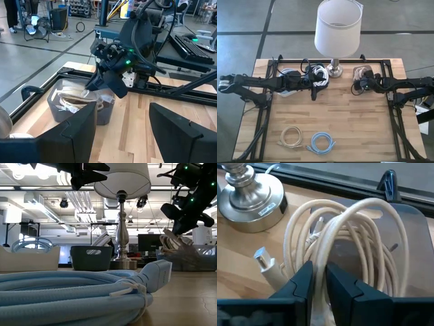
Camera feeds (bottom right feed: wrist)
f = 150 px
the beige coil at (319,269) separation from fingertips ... 1.2 centimeters.
